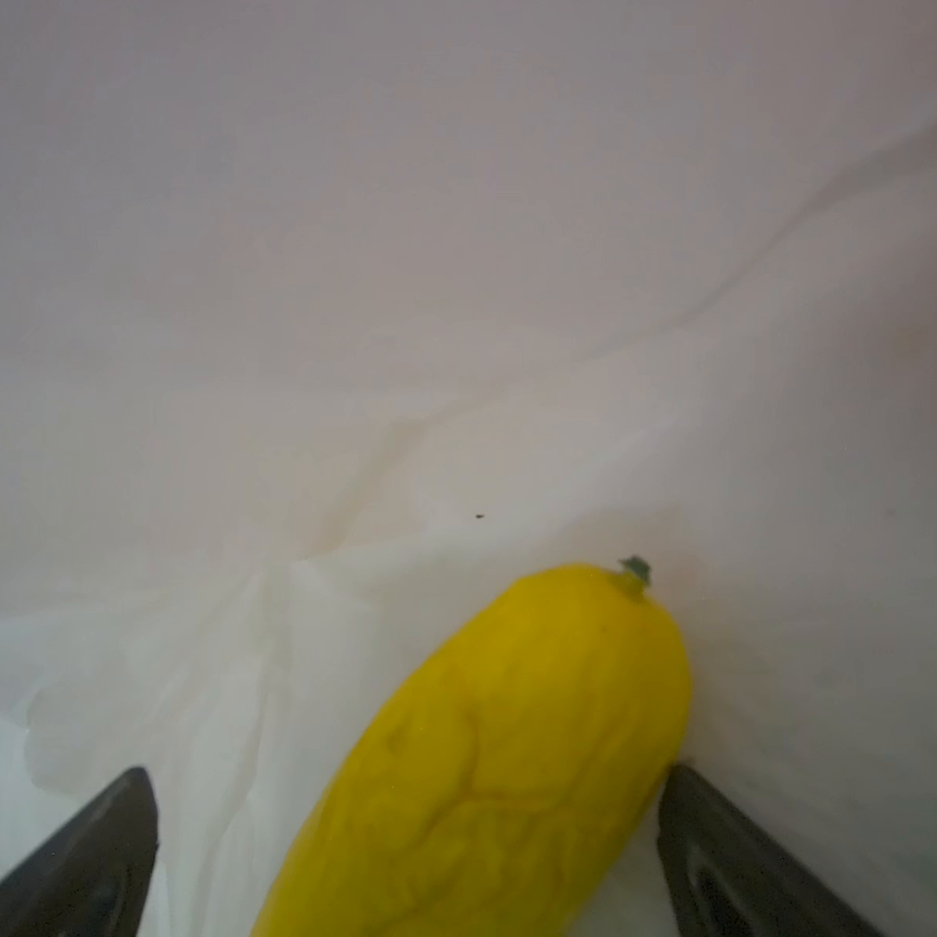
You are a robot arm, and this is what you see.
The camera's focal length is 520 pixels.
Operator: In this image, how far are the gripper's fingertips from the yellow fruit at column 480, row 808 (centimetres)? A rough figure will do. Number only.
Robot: 2
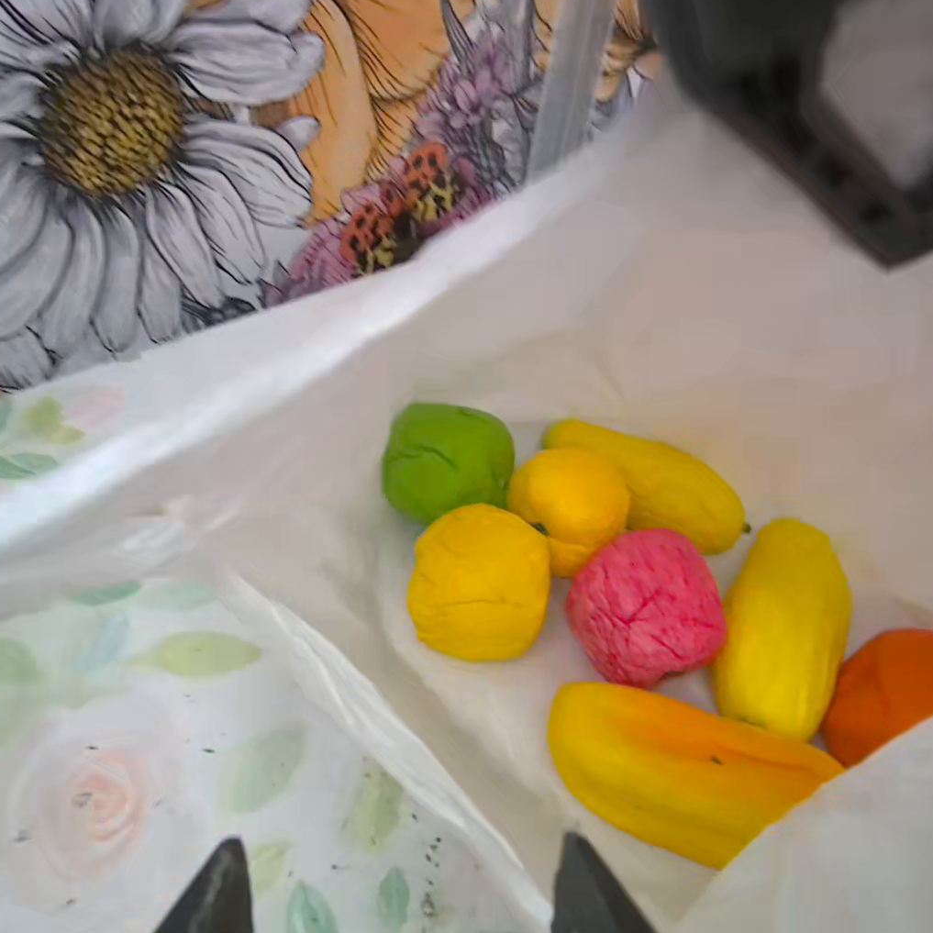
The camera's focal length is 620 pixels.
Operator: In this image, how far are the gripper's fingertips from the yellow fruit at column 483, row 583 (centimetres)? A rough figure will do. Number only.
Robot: 19
